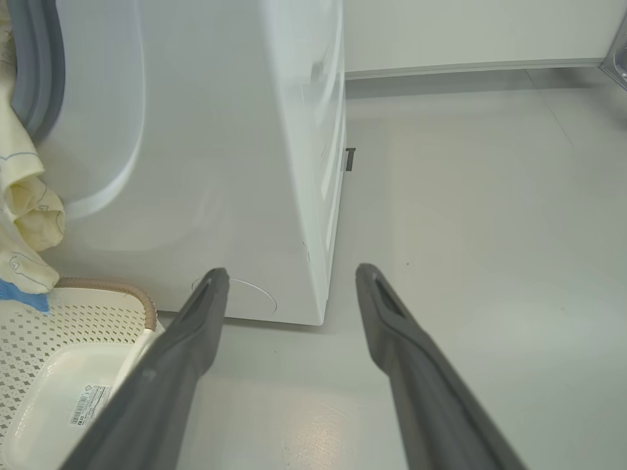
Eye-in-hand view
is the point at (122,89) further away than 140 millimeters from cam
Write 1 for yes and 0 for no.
1
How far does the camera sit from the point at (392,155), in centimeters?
68.4 centimeters
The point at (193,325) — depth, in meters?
0.078 meters
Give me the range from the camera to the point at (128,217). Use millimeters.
294 millimeters
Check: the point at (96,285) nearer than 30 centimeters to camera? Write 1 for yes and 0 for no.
0
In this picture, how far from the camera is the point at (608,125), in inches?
26.6 inches
